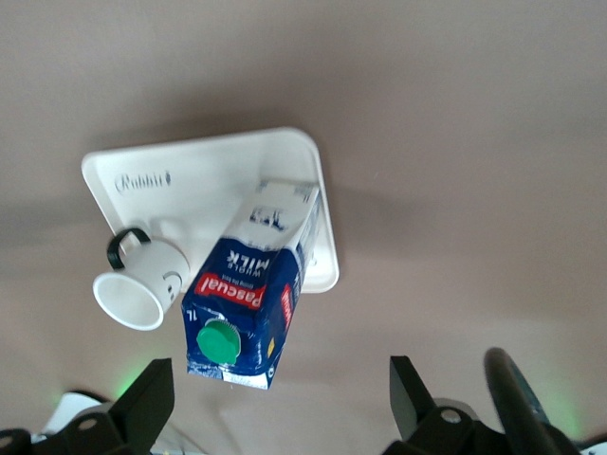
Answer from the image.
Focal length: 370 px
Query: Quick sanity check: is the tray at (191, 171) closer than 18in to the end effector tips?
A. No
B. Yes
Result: B
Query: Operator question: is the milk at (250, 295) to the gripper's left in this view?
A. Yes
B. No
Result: A
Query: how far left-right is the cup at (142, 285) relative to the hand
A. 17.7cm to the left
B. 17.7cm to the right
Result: A
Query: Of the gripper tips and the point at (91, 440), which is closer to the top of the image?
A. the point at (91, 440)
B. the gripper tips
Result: B
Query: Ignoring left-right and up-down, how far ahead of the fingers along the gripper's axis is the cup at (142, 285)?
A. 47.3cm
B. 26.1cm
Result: B
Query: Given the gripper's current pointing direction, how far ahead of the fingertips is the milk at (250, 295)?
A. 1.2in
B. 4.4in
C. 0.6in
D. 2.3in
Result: B
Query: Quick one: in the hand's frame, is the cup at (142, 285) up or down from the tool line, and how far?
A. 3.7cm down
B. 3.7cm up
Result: A
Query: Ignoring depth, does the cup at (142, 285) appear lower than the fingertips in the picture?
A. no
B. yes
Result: A
